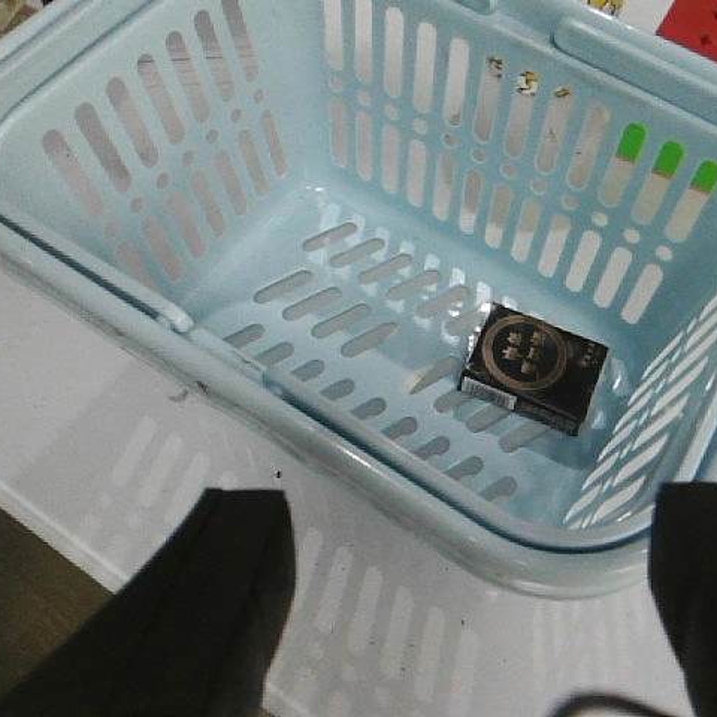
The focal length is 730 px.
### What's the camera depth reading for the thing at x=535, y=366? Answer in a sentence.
The thing at x=535, y=366 is at a depth of 41.0 centimeters.

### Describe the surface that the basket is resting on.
The basket is resting on a white, smooth surface.

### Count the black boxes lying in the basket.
One black box.

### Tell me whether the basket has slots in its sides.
Yes, the basket has slots in its sides.

